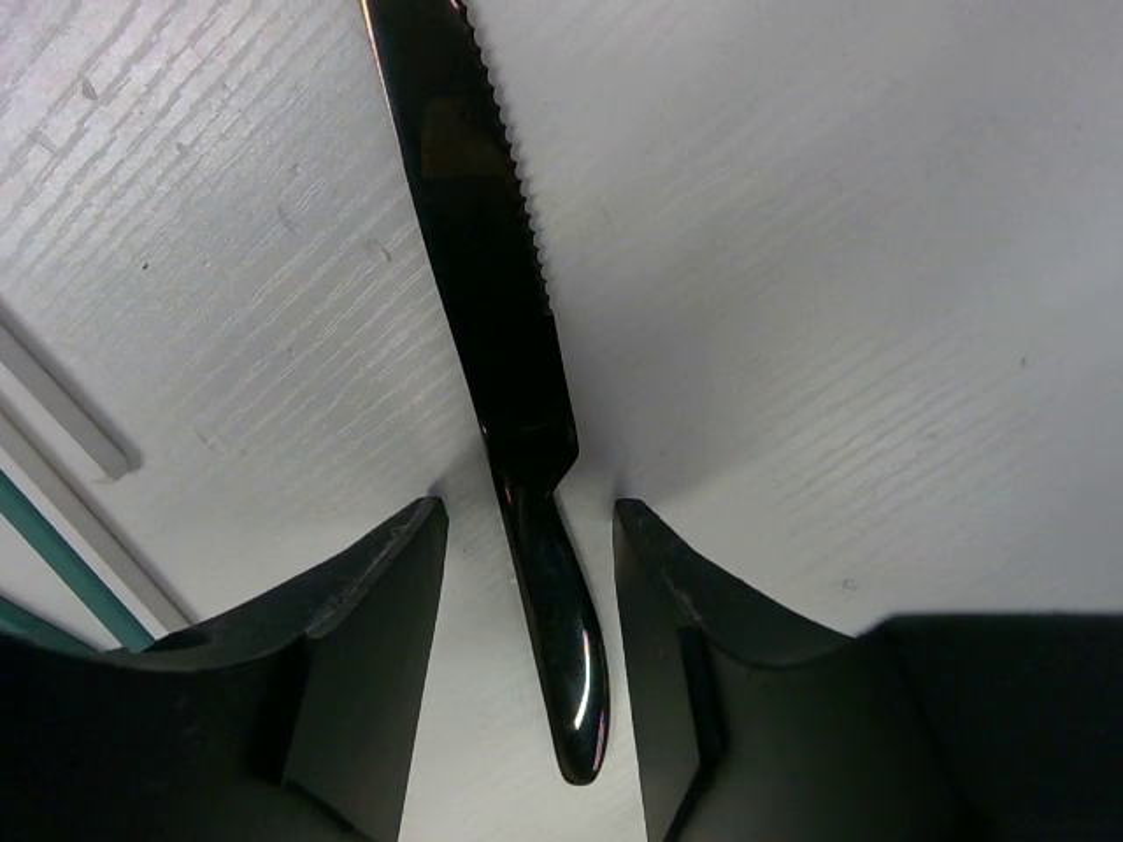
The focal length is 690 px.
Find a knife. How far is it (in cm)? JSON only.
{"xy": [465, 192], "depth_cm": 11.6}
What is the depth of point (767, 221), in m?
0.124
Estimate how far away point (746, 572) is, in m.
0.162
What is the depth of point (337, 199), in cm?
11.7
